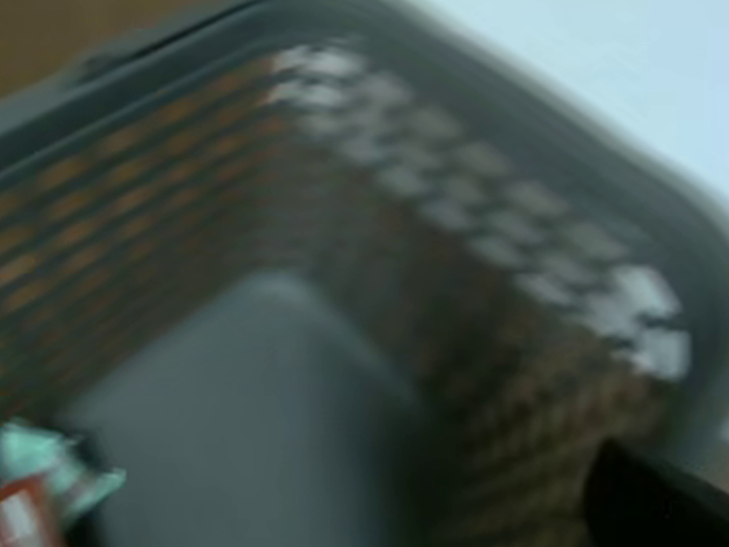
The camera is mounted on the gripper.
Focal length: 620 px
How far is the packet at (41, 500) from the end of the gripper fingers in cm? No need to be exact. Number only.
32
